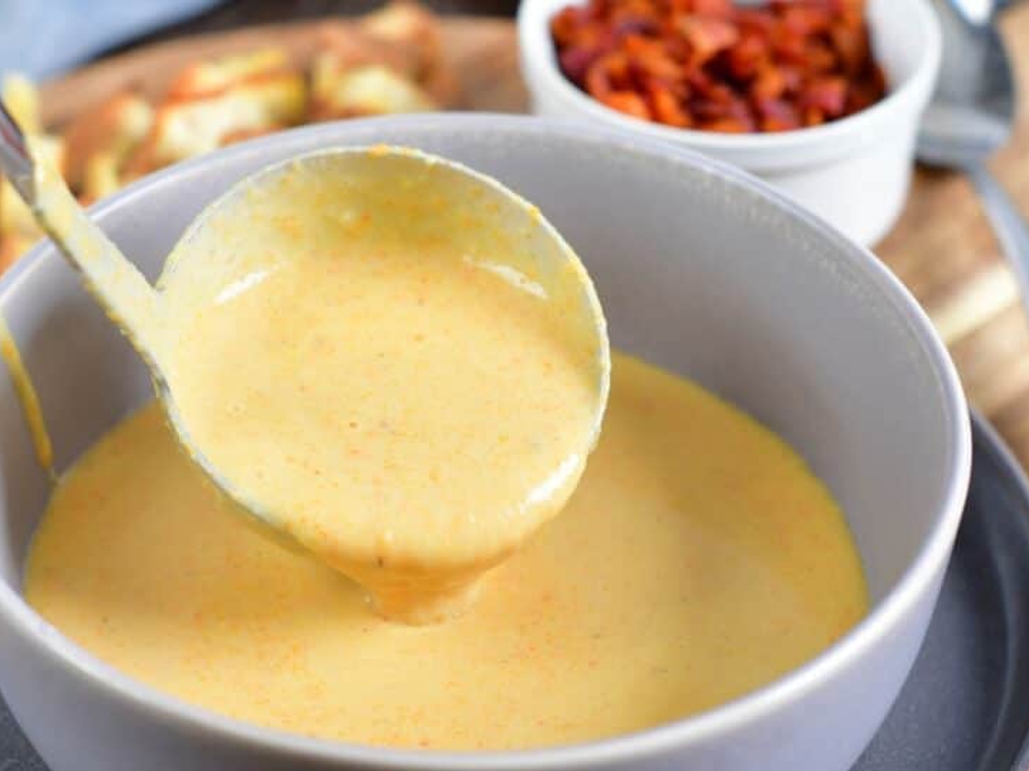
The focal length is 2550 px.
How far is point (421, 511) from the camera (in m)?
0.418
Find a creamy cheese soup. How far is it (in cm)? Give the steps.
Location: (539, 628)
Edge pixels: (26, 588), (859, 570)
Apparent size = sqrt((859 - 26)**2 + (588 - 570)**2) = 833 px
Physical size ~ 14.4 cm
Depth = focal length * physical size / apparent size = 2550 * 14.4 / 833 = 44.1 cm
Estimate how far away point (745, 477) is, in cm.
47.5
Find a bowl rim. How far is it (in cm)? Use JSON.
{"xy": [471, 761], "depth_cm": 35.4}
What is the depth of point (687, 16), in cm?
55.5
